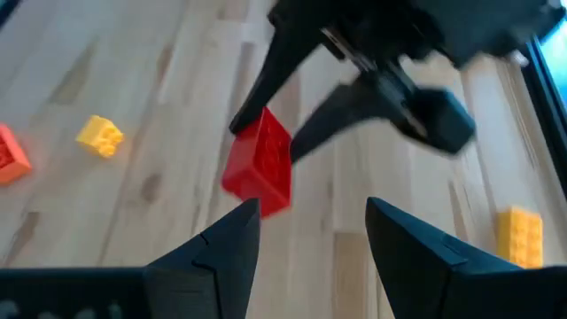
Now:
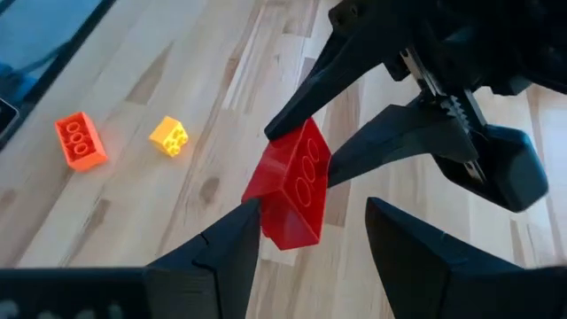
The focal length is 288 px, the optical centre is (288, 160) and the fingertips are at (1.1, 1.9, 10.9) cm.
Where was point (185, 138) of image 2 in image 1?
[119, 137]
